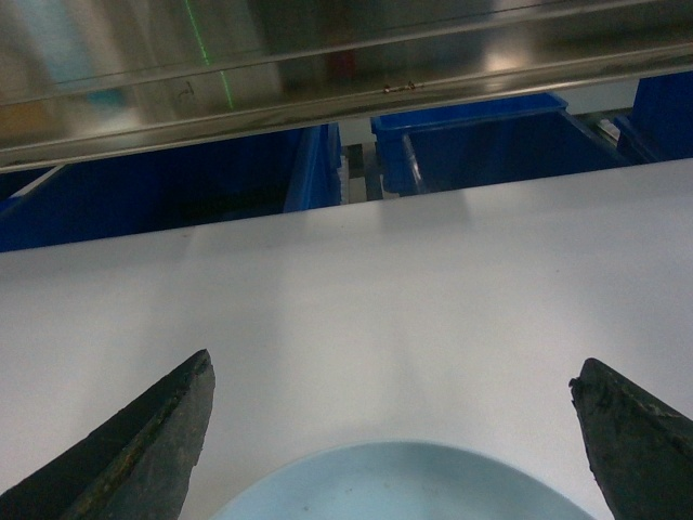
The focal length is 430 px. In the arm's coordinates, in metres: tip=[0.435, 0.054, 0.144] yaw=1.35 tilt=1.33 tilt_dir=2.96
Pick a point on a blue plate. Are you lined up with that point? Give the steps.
Blue plate: pixel (401, 481)
Going straight down, the gripper lands at: (411, 497)
Offset right in the image ≈ -0.003 m
Offset up in the image ≈ 0.005 m
Image right, in the arm's axes = (cos(yaw), sin(yaw)) = (cos(1.35), sin(1.35)) = (0.219, 0.976)
Image up, in the arm's axes = (-sin(yaw), cos(yaw)) = (-0.976, 0.219)
Move = offset right × image right + offset up × image up = -0.003 × (0.219, 0.976) + 0.005 × (-0.976, 0.219) = (-0.006, -0.002) m
Target = tip + move = (0.435, 0.054) + (-0.006, -0.002) = (0.429, 0.052) m
Distance to move = √((-0.006)² + (-0.002)²) = 0.006 m
Lined up (within 0.02 m)? 0.006 < 0.02, so yes
